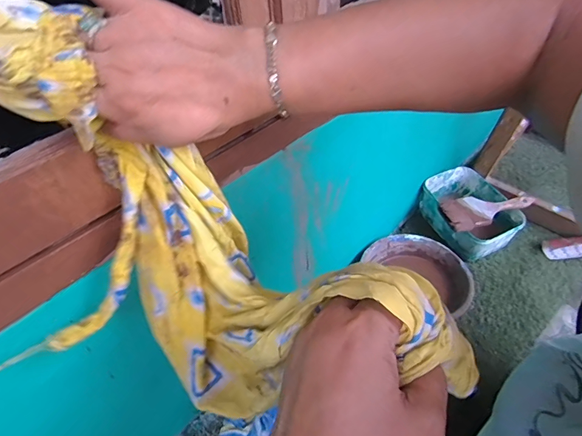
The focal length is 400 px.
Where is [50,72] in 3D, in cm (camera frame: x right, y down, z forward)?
(-14.2, -8.6, 23.4)

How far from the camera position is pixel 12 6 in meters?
0.229

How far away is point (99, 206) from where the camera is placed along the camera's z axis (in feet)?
1.089

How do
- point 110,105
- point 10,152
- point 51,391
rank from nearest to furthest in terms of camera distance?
1. point 110,105
2. point 10,152
3. point 51,391

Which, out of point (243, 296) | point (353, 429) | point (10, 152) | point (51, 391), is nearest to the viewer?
point (353, 429)

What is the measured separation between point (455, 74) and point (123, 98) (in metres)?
0.214

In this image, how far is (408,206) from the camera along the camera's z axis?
92.8 centimetres

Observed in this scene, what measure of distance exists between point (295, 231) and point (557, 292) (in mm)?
588

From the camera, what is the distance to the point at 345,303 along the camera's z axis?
21.5 cm

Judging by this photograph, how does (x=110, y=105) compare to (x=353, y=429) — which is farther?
(x=110, y=105)

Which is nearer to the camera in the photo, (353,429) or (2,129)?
(353,429)

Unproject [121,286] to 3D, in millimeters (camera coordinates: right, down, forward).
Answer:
(-143, 58, 334)

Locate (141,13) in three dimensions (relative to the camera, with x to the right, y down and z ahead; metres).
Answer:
(-0.092, -0.126, 0.243)

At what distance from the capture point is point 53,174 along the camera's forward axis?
0.959 feet

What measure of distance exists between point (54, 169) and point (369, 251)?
1.972ft

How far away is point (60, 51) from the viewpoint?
0.230 m

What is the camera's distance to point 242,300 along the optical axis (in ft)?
1.103

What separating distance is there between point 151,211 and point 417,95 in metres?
0.217

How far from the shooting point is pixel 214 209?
36.5 cm

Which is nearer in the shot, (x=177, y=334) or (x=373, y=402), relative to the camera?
(x=373, y=402)

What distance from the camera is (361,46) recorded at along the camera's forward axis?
10.04 inches

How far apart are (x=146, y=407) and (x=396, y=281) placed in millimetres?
545

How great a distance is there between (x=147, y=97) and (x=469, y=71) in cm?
20.8
